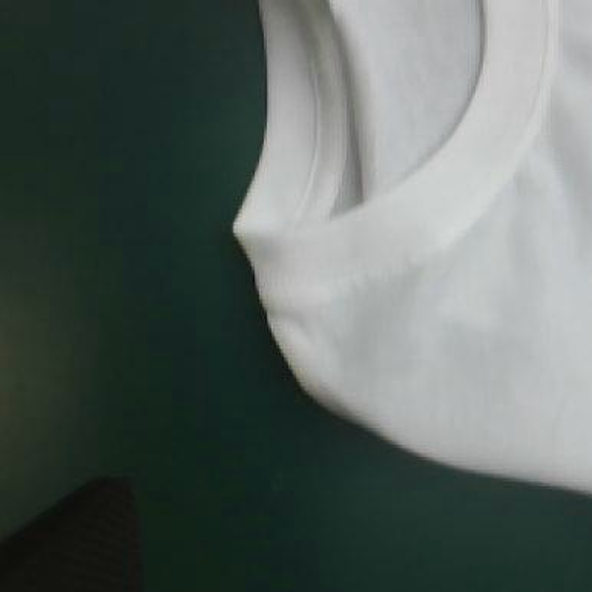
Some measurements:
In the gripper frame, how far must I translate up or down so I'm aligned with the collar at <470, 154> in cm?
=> 3.9 centimetres up
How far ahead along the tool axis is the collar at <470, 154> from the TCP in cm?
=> 14.1 centimetres
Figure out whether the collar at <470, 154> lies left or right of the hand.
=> right
